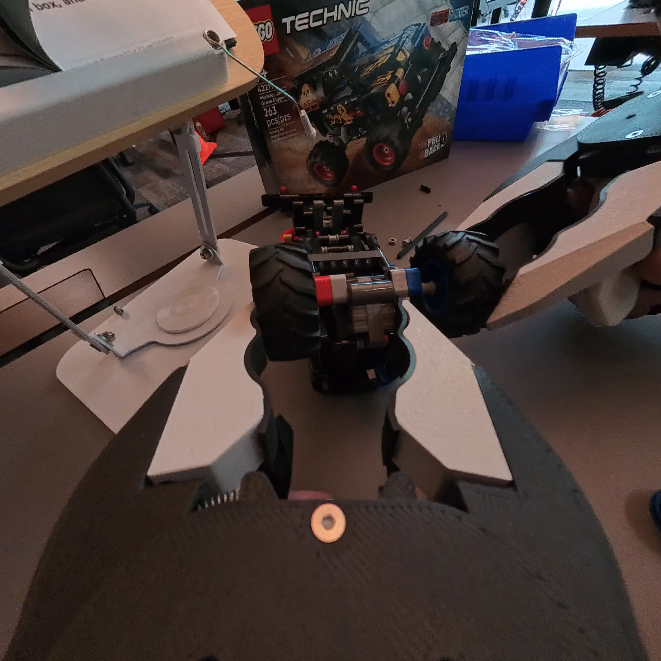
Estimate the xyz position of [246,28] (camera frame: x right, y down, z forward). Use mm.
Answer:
(-65, -233, 214)

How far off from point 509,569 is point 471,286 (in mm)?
104

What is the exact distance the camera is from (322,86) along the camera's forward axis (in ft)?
0.95

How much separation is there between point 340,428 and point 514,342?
0.475ft

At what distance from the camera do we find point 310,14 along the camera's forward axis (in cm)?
25.1

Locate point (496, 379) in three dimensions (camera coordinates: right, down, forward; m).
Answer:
(0.116, 0.034, 0.193)

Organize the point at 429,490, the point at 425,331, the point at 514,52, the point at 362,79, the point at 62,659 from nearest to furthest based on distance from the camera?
the point at 62,659, the point at 429,490, the point at 425,331, the point at 362,79, the point at 514,52

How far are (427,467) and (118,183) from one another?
143.7cm

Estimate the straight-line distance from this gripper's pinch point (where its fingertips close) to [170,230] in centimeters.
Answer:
37.0

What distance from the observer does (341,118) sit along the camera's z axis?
1.039 feet

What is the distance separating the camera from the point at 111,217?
3.581 feet

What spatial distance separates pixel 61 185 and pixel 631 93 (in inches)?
112.70

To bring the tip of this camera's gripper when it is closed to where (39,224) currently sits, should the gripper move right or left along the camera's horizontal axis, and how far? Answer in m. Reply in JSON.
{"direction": "left", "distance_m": 1.030}

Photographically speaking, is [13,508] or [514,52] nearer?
[13,508]

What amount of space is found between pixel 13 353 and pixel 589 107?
119.05 inches

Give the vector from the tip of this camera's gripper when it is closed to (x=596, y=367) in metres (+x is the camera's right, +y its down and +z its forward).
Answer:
(0.180, 0.040, 0.036)

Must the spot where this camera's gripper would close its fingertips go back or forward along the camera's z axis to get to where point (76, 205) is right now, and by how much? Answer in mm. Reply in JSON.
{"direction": "forward", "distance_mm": 855}

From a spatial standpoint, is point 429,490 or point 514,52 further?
point 514,52

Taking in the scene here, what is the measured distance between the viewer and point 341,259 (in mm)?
155

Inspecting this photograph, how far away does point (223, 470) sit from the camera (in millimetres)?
63

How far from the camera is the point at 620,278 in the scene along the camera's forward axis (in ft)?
0.43

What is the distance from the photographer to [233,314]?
10.60 inches

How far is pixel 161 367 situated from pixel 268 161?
258 mm

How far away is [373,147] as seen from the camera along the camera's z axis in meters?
0.35

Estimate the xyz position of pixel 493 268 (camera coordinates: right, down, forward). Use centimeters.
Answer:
(7.3, -2.8, 12.5)

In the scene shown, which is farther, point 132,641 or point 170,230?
point 170,230

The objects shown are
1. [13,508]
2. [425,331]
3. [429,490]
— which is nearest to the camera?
[429,490]
